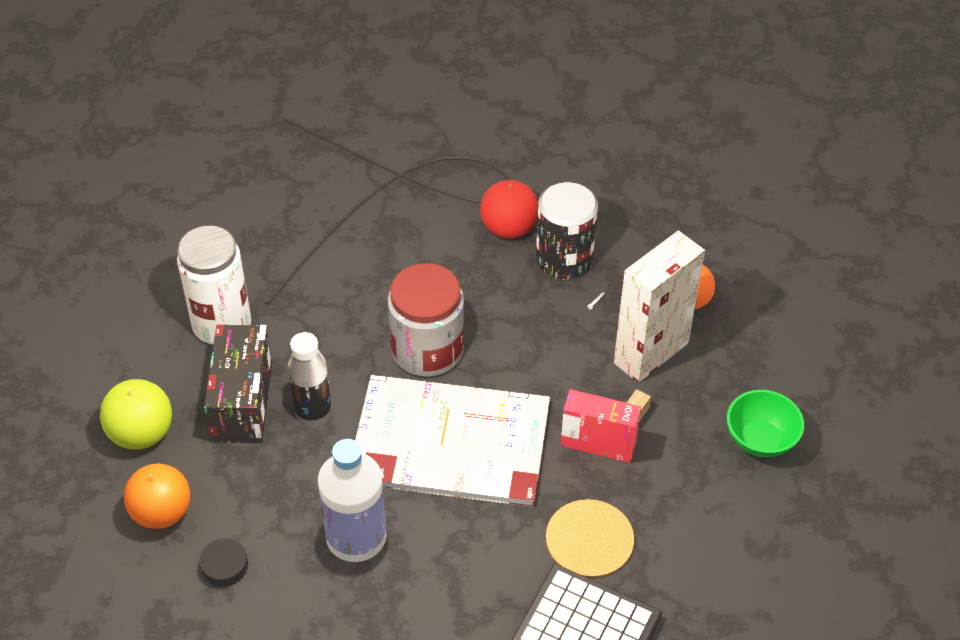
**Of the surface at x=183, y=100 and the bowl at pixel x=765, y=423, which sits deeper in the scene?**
The surface at x=183, y=100 is the farther one.

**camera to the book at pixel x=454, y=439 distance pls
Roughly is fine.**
It's roughly 6 feet from the lens.

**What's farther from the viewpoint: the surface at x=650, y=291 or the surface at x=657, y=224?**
The surface at x=657, y=224, I'd say.

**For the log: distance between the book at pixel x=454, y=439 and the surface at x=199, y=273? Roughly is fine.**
Around 1 foot, point to point.

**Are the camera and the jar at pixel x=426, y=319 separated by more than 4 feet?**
Yes.

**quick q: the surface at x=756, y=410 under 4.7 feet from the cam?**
No.

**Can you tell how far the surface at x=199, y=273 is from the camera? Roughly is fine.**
6 feet from the camera.

